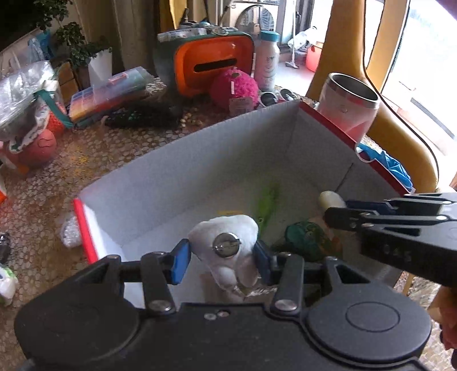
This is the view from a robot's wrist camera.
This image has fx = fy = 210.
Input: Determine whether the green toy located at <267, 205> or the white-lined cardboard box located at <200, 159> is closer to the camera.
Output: the white-lined cardboard box
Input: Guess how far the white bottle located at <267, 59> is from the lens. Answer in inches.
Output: 14.5 inches
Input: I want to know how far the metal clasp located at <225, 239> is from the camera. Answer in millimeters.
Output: 139 millimeters
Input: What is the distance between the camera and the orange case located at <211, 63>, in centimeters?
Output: 36.6 centimeters
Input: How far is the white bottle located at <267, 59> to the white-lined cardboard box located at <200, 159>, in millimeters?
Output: 306 millimeters
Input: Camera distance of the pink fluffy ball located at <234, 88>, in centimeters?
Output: 35.0 centimeters
